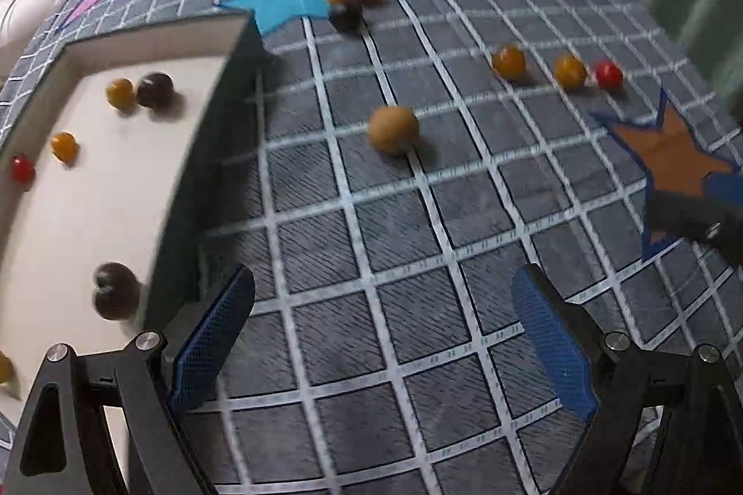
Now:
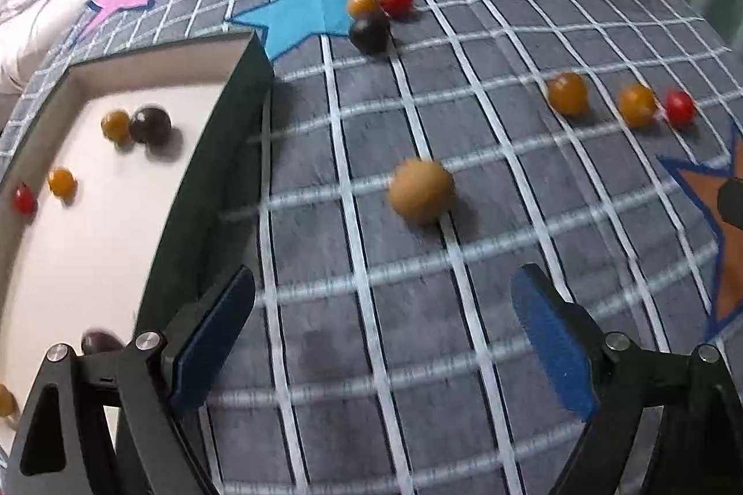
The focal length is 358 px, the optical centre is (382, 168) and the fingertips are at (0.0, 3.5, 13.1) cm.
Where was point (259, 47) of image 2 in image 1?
[253, 24]
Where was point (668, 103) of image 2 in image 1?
[598, 72]
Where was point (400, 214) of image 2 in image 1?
[375, 149]
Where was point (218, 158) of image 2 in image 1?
[221, 116]
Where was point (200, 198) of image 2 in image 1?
[207, 150]
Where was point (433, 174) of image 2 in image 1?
[401, 118]
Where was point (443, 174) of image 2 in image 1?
[410, 118]
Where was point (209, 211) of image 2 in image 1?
[214, 159]
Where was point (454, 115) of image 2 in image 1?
[416, 79]
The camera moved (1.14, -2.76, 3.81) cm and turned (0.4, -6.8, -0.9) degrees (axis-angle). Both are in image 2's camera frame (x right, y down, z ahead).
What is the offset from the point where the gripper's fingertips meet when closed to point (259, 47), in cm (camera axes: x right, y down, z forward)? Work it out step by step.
Match in image 1: (253, 24)
Lens distortion: too large to triangulate
Depth: about 18.7 cm
Right of the camera: about -7.0 cm
Down from the camera: about -6.9 cm
From the fingertips = (right, down, depth) - fingertips = (-7.0, -6.9, 18.7) - (0.0, 3.5, 13.1) = (-7.0, -10.4, 5.6) cm
Between the fingers? no
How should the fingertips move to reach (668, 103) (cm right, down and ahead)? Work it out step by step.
Match in image 1: (598, 72)
Lens distortion: too large to triangulate
Depth: about 15.9 cm
Right of the camera: about 16.9 cm
Down from the camera: about -3.8 cm
From the fingertips = (right, down, depth) - fingertips = (16.9, -3.8, 15.9) - (0.0, 3.5, 13.1) = (16.9, -7.3, 2.8) cm
Between the fingers? no
